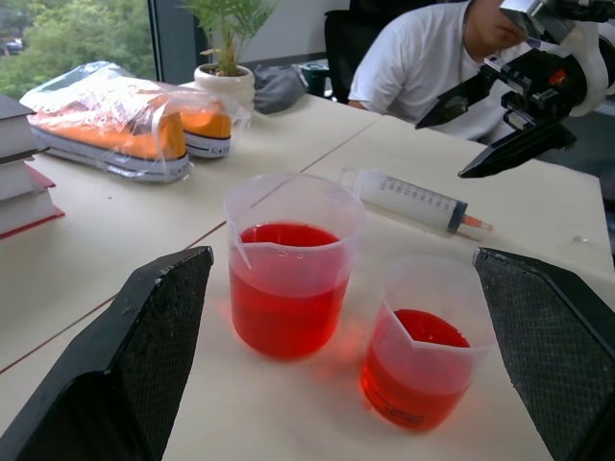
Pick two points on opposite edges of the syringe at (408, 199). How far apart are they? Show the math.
Actual size ≈ 19.3 cm
Opposite edges: (342, 176), (491, 229)
Apparent size = √((491 - 342)² + (229 - 176)²) = 158 px
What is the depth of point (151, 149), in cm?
41.1
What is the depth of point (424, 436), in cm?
23.1
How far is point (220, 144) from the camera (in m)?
0.48
